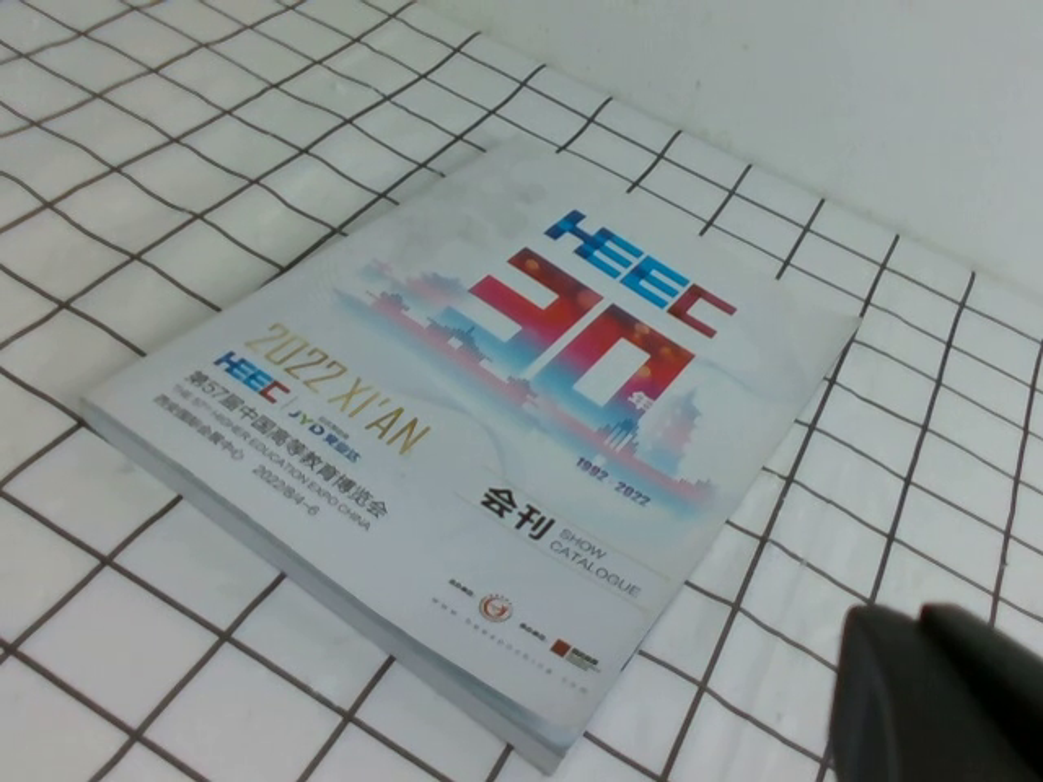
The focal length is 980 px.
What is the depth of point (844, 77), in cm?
56.1
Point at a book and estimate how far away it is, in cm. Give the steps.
Pixel: (486, 424)
Endpoints: (316, 254), (705, 550)
Apparent size = √((705 − 316)² + (550 − 254)²) = 489 px
Physical size ≈ 21.6 cm
Depth = focal length × physical size / apparent size = 980 × 21.6 / 489 = 43.3 cm
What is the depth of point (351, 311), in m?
0.424
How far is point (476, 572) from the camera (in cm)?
34.8
